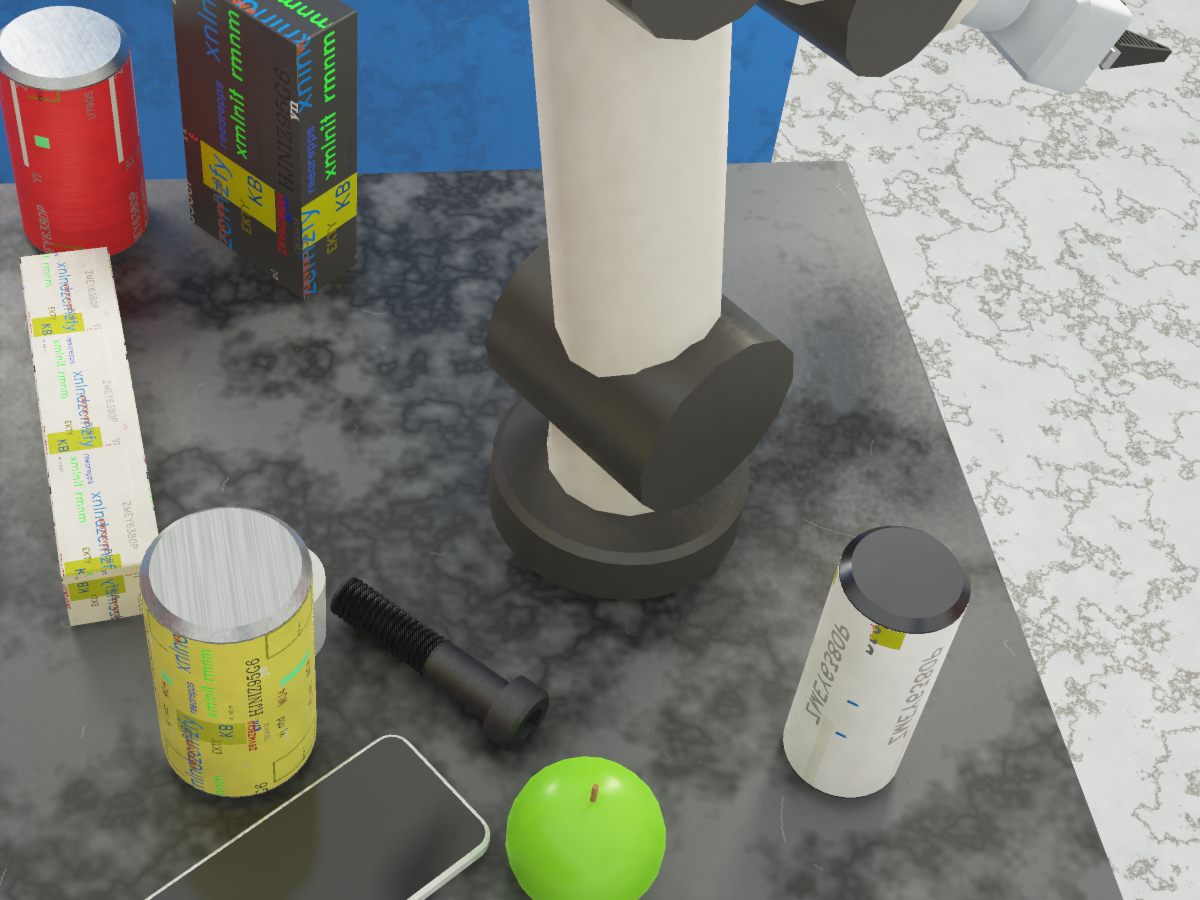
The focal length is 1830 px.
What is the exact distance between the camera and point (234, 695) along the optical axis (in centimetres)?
71.7

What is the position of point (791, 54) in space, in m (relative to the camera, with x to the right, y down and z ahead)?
(0.128, -0.264, 1.226)

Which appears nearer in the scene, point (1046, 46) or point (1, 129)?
point (1046, 46)

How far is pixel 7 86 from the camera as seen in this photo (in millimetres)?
897

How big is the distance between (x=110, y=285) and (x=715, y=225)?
0.346m

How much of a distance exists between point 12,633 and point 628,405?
0.297 m

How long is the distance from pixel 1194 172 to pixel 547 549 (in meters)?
1.969

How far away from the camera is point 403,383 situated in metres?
0.945

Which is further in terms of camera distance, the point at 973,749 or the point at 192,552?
the point at 973,749

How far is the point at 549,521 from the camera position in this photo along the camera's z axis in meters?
0.851

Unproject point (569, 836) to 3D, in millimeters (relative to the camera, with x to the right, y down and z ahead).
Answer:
(-12, 152, 720)

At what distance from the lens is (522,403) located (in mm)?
897

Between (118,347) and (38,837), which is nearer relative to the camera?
(38,837)

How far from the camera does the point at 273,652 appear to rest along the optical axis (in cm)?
70.7

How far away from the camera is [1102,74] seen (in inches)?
106.28

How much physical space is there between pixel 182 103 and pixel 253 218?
68mm

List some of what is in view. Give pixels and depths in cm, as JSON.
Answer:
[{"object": "bolt", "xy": [445, 665], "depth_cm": 80.6}]

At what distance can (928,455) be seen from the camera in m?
0.950
